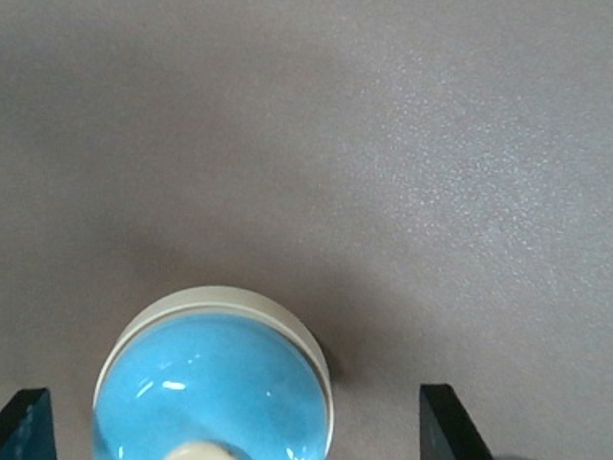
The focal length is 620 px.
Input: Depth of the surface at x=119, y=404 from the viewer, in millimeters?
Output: 143 mm.
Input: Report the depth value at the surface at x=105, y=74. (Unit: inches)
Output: 6.2 in.
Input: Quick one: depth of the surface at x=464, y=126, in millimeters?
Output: 166 mm.
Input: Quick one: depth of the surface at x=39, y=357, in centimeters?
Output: 17.2 cm.
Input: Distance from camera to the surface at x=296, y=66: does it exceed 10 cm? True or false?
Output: True.
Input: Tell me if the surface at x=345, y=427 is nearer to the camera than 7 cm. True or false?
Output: False.
